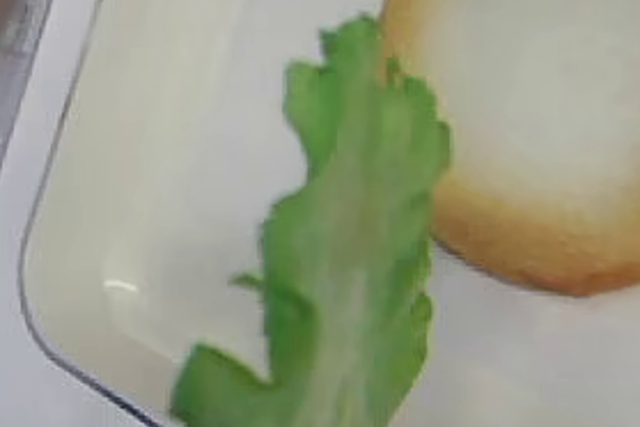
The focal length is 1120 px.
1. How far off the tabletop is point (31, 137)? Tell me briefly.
It's 0.000 m up.
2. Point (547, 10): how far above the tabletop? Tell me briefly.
Its height is 0.019 m.
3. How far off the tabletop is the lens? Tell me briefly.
It's 0.245 m up.
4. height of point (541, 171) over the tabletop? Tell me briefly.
It's 0.019 m up.
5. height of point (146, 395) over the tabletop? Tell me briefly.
It's 0.020 m up.
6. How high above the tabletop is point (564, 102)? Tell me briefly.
Its height is 0.019 m.
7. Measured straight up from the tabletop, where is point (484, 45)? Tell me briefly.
Its height is 0.020 m.
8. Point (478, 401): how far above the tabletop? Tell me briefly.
It's 0.000 m up.
